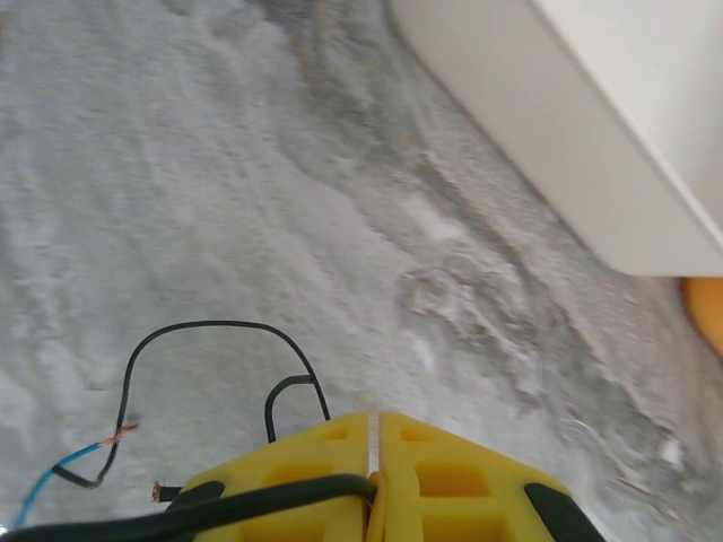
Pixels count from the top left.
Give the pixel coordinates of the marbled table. (227,169)
